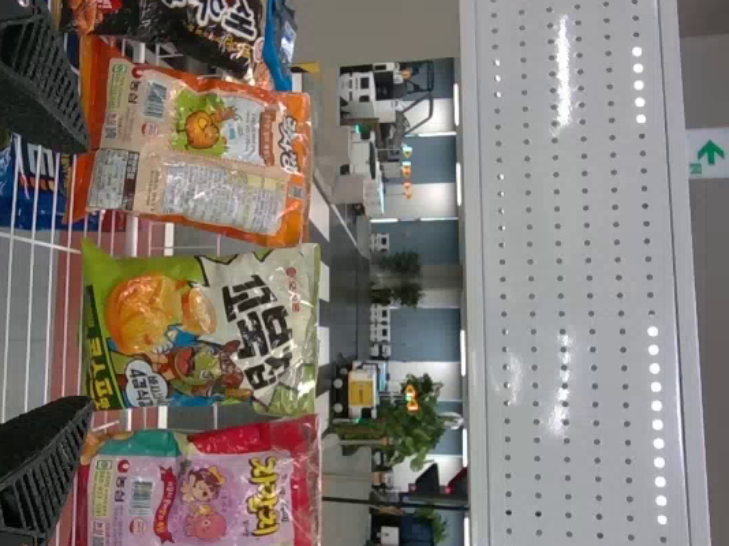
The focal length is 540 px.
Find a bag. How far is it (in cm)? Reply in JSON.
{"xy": [205, 518], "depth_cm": 45.5}
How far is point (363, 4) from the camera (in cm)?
208.7
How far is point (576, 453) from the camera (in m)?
0.466
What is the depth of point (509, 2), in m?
0.510
